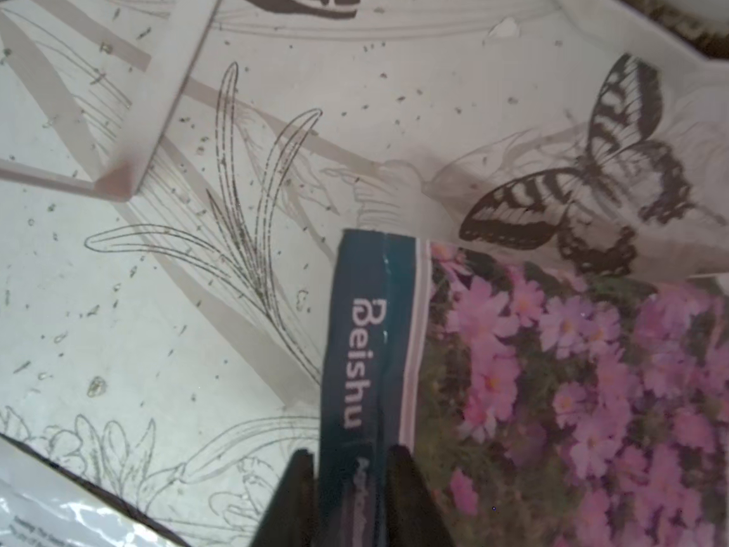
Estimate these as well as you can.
The remaining forward travel before the fingers are even with the similar purple-flower bag near (x=586, y=403) is 2 cm.
The sideways correction needed to align the end effector with the similar purple-flower bag near (x=586, y=403) is 6 cm right.
